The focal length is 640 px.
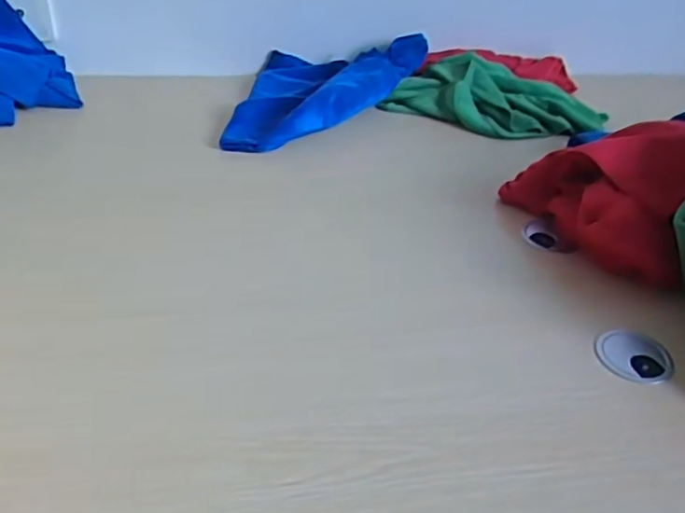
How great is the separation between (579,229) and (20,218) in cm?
65.0

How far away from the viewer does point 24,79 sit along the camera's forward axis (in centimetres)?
98.3

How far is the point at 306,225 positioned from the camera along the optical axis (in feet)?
2.535

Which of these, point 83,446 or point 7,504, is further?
point 83,446

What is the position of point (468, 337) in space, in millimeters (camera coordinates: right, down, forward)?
(121, 77, 612)

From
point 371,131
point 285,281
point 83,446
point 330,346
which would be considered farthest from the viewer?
point 371,131

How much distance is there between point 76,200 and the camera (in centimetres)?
79.5

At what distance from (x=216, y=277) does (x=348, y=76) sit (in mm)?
448

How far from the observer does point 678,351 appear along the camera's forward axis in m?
0.632

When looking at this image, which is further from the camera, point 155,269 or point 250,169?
point 250,169

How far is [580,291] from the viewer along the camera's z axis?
66.1 cm

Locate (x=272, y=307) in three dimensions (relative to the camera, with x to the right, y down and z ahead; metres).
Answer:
(-0.080, 0.057, 0.721)

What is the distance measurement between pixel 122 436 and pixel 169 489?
8.1 centimetres

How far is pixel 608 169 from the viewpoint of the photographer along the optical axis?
0.743 meters

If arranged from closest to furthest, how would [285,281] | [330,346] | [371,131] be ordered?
[330,346]
[285,281]
[371,131]

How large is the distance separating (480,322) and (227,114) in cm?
55.5

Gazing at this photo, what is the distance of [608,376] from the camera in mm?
586

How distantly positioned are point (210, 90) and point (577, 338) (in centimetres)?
72.6

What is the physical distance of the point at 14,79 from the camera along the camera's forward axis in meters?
0.976

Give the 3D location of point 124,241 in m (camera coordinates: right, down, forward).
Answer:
(-0.263, -0.019, 0.772)

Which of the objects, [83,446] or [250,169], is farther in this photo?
[250,169]

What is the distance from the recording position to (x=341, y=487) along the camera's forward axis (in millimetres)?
466

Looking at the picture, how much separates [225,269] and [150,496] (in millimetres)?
343
